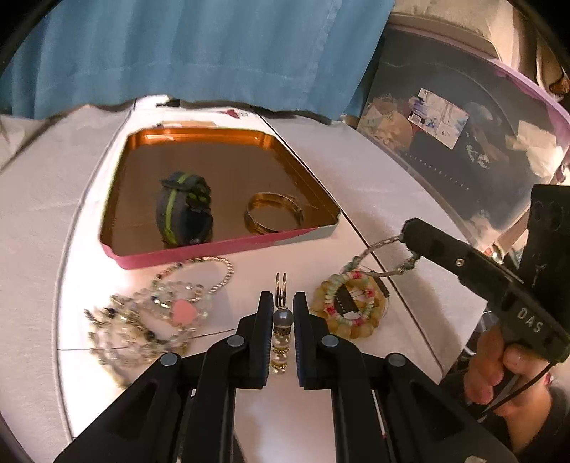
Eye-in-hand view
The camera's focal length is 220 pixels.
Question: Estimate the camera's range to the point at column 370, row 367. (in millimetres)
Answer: 67 mm

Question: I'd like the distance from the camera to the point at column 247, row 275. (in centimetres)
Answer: 17.8 cm

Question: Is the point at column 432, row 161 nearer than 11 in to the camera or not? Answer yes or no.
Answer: No

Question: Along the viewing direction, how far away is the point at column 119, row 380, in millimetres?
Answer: 89 mm

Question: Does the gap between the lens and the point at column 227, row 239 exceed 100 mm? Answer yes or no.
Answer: Yes

